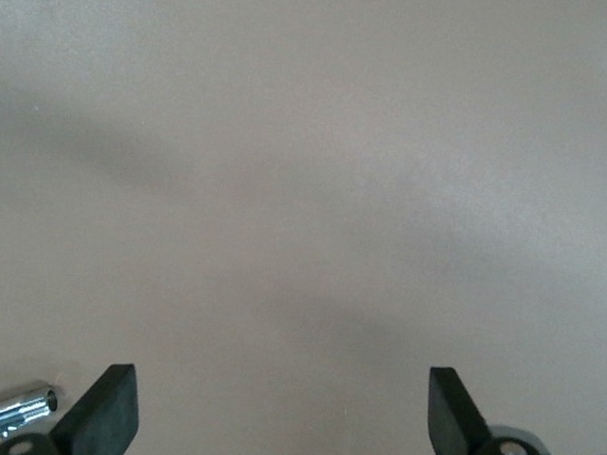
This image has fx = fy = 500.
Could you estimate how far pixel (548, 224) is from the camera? About 374 millimeters from the camera.
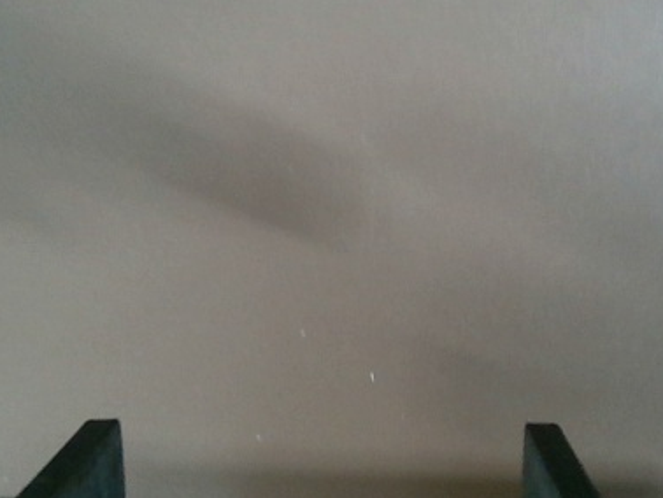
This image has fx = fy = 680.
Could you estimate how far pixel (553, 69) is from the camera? About 237 millimeters from the camera.
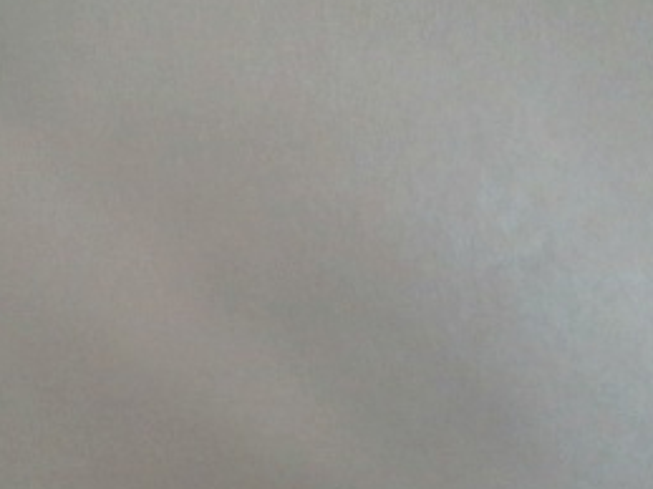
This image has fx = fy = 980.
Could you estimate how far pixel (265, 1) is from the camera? About 327 millimeters from the camera.
